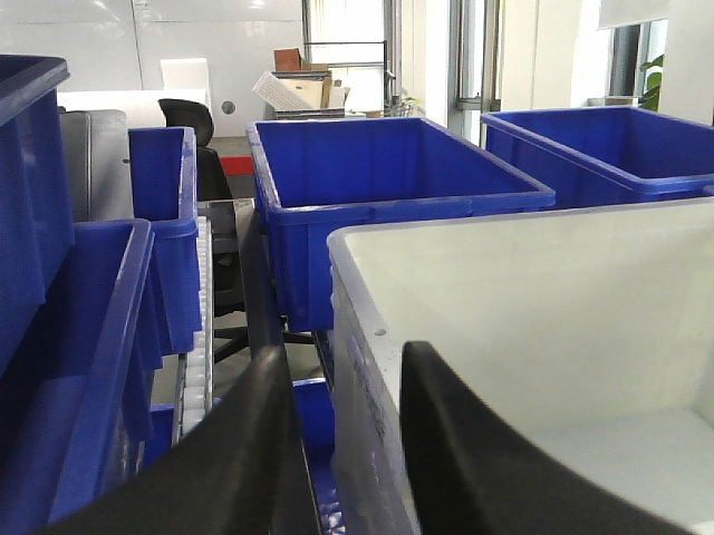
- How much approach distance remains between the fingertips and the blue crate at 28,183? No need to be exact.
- Roughly 30 centimetres.
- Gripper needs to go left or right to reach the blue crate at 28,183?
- Left.
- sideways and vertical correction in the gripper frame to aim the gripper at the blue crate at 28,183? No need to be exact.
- Left 23 centimetres, down 4 centimetres.
